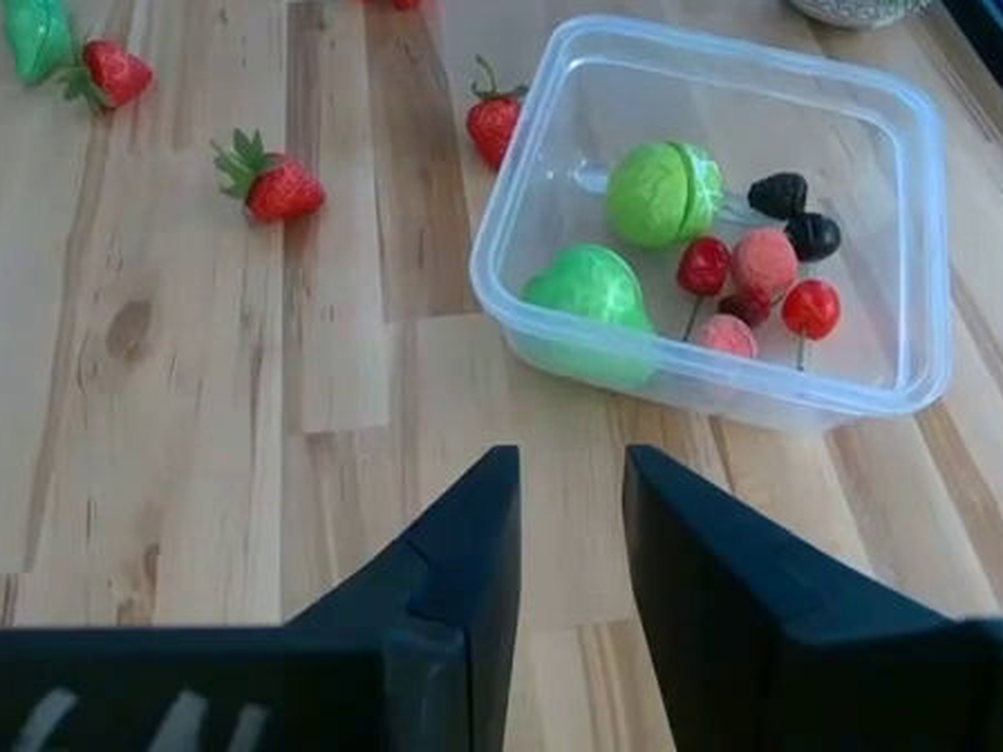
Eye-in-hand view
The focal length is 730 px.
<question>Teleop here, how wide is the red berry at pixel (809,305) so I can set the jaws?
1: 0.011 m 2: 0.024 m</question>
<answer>2</answer>
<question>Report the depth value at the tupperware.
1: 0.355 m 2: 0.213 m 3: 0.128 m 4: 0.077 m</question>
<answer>1</answer>
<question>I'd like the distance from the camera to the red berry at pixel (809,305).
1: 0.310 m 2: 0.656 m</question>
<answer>1</answer>
